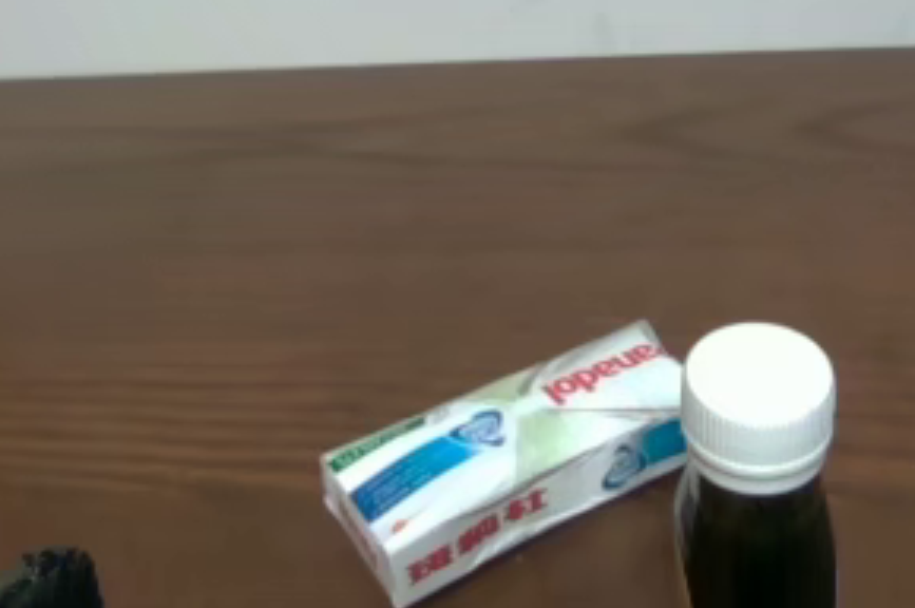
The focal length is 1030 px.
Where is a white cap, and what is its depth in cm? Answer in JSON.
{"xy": [761, 375], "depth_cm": 19.7}
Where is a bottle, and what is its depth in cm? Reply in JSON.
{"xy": [755, 539], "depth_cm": 20.0}
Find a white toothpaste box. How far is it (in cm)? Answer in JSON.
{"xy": [466, 479], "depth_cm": 28.8}
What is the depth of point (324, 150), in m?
0.548
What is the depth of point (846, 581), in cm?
28.9
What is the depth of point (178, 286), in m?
0.447
